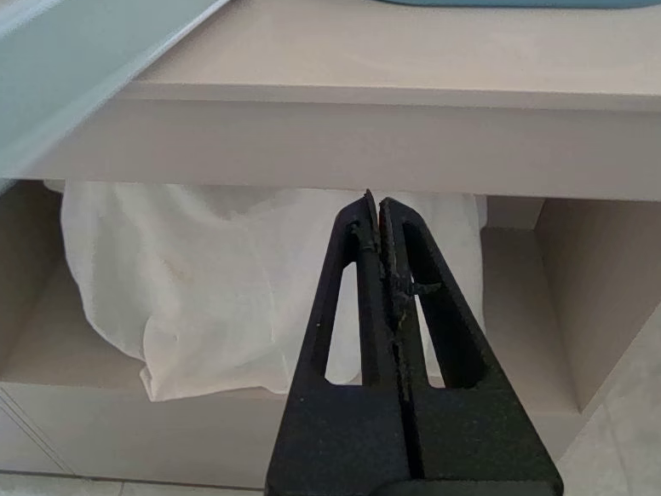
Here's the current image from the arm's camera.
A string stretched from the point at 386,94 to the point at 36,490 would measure 107 cm.
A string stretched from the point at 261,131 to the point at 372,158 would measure 9 cm.
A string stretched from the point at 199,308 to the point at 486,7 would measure 48 cm.
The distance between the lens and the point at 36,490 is 106 cm.
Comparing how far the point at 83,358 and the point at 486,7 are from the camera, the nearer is the point at 486,7.
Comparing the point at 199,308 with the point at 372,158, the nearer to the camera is the point at 372,158.
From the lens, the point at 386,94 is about 38 cm away.
